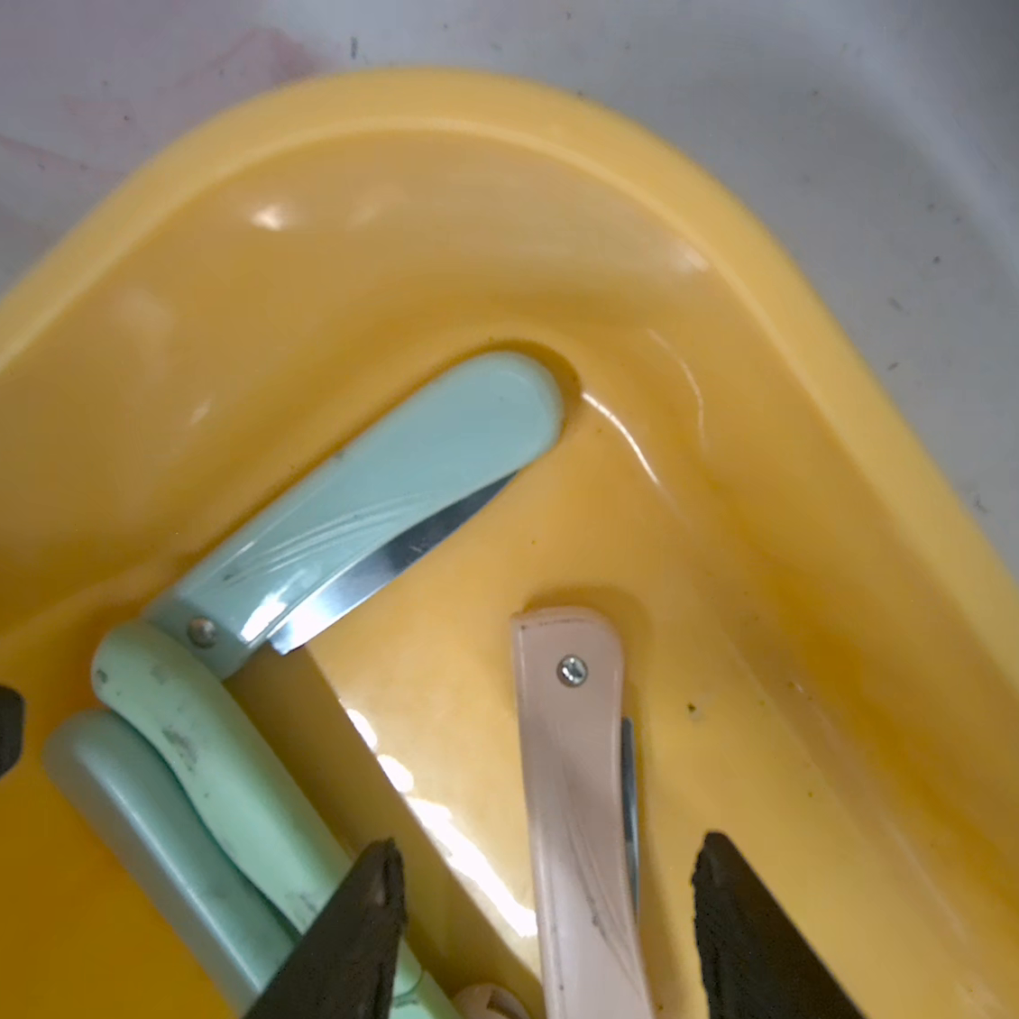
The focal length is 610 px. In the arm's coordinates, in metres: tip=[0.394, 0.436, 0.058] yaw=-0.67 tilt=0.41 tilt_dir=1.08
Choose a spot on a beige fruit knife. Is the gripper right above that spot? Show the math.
Beige fruit knife: pixel (568, 659)
Where the gripper would land: (552, 802)
Error right in the image ≈ 0.003 m
Error up in the image ≈ 0.027 m
Image right, in the arm's axes = (cos(yaw), sin(yaw)) = (cos(-0.67), sin(-0.67)) = (0.784, -0.621)
Image up, in the arm's axes = (-sin(yaw), cos(yaw)) = (0.621, 0.784)
Move = error right × image right + error up × image up = 0.003 × (0.784, -0.621) + 0.027 × (0.621, 0.784) = (0.019, 0.019) m
Goal = tip + move = (0.394, 0.436) + (0.019, 0.019) = (0.413, 0.455) m
Length of the move = √(0.019² + 0.019²) = 0.027 m
Lined up (within 0.02 m)? 0.027 ≥ 0.02, so no
